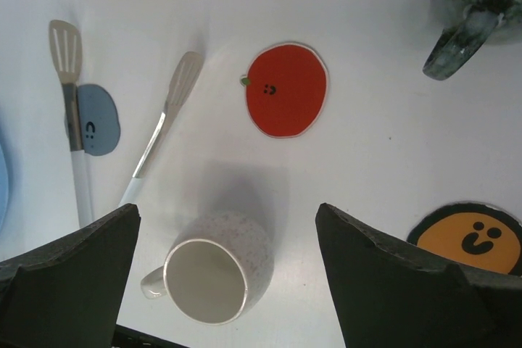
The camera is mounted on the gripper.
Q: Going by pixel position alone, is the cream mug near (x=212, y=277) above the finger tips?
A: No.
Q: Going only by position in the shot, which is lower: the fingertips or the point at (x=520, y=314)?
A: The point at (x=520, y=314).
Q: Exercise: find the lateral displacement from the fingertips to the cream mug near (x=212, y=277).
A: Left by 1.8 cm.
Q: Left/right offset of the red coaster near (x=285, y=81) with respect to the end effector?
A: Right by 5.4 cm.
